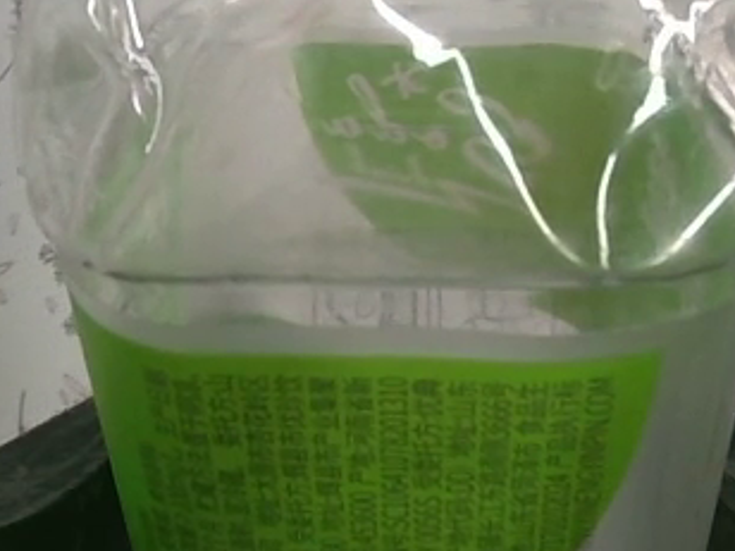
**how far is the surface at column 258, row 528 from the surface at column 452, row 485 in real life
(Unit: millimetres)**
15

**I'd like to know the distance between the surface at column 588, row 370 and the surface at column 509, row 373. (Unit: millimetres)**
5

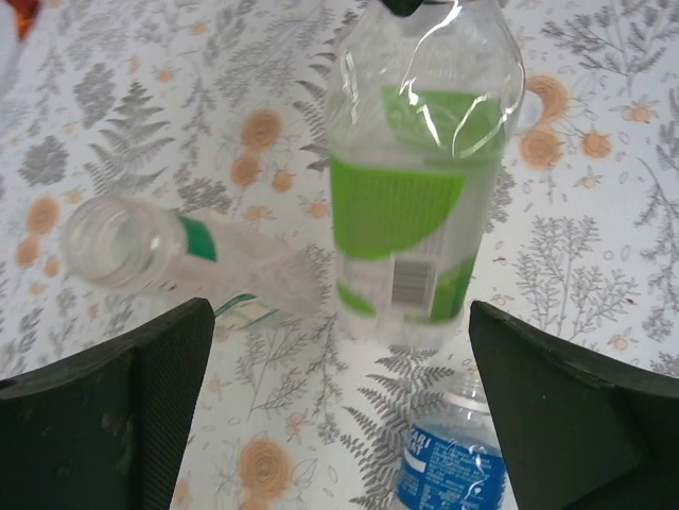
**how far is the surface at column 155, row 157 from the surface at column 475, row 57 in real life
(Unit: millimetres)**
370

**I'd like to know the distance between the surface at column 392, row 100 and the surface at column 150, row 88. (Unit: millimetres)**
394

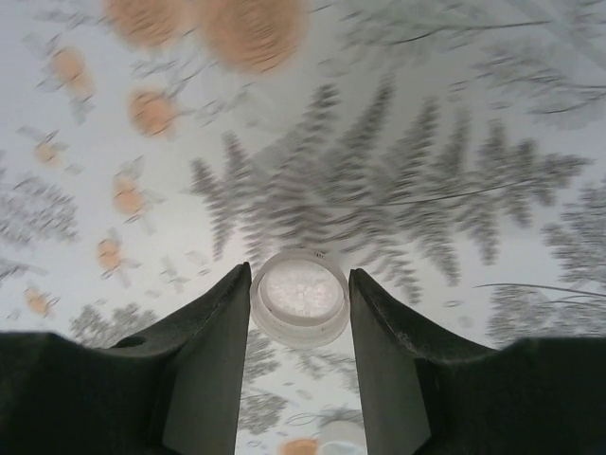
**how far is the surface at column 175, row 181 from the surface at column 519, row 250 in real life
(Unit: millimetres)**
153

**I'd like to know the distance between the surface at column 63, row 17 and the surface at column 483, row 27. (Unit: millimetres)**
157

